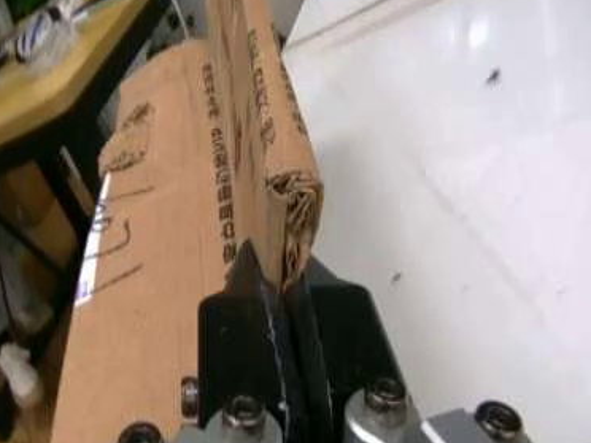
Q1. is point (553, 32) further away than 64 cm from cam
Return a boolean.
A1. False

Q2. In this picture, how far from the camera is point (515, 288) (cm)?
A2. Point (515, 288) has a depth from the camera of 19.6 cm.

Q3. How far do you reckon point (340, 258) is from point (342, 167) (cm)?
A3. Point (340, 258) and point (342, 167) are 5.8 cm apart.

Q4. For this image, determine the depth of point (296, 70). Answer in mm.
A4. The distance between the lens and point (296, 70) is 391 mm.

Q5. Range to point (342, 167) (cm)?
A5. Relative to the camera, point (342, 167) sits at a depth of 28.8 cm.

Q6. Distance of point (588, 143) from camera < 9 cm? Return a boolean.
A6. False

